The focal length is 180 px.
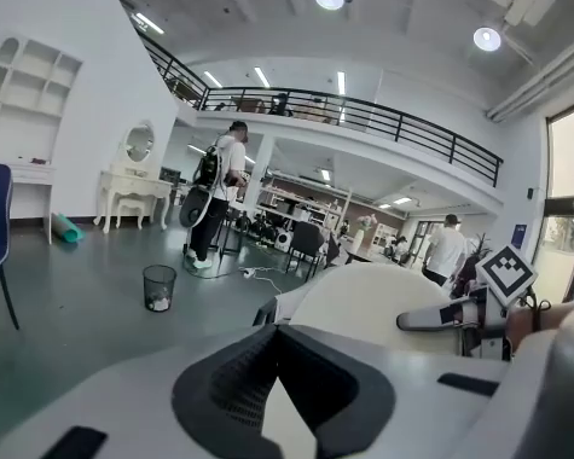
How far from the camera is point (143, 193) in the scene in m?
2.07

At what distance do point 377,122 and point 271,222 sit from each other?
3.20 m

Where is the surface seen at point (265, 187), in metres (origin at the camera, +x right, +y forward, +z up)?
(-0.492, 4.108, 0.960)

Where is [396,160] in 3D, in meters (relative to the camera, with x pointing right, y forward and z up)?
(2.196, 3.277, 1.394)

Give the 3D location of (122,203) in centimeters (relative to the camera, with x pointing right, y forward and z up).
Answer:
(-219.2, 191.0, 37.8)

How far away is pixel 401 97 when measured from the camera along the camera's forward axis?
3426 mm

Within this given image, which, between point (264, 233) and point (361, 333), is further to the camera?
point (264, 233)

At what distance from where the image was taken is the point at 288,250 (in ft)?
12.04

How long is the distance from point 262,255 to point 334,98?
389.4 cm

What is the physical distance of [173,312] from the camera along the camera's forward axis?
109.4 cm

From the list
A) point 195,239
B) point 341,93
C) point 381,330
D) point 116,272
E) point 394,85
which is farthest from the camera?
point 341,93

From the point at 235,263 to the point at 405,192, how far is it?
5.13 meters

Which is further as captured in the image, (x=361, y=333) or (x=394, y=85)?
(x=394, y=85)

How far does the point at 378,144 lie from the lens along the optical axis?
3.27 metres

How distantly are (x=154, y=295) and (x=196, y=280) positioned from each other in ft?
2.01

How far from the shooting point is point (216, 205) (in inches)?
70.83

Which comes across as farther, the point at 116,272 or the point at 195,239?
the point at 195,239

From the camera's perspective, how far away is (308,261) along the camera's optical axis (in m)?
3.61

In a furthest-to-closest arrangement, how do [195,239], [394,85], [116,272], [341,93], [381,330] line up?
1. [341,93]
2. [394,85]
3. [195,239]
4. [116,272]
5. [381,330]

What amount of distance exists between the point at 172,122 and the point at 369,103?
3946 millimetres

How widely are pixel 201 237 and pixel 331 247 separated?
1417mm

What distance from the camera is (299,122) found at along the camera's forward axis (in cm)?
366.4

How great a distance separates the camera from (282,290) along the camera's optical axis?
203.8 cm
